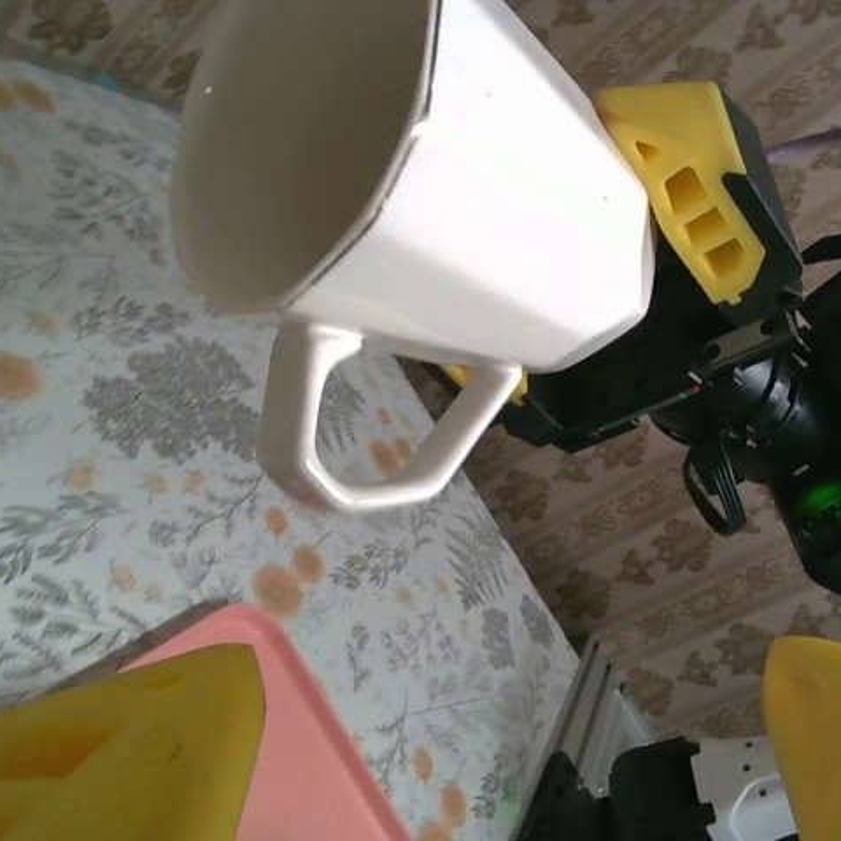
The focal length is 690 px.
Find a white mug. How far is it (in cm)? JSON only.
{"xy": [398, 179], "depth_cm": 10.8}
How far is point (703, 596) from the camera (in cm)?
77.7
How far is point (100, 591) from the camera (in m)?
0.354
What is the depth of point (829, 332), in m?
0.268
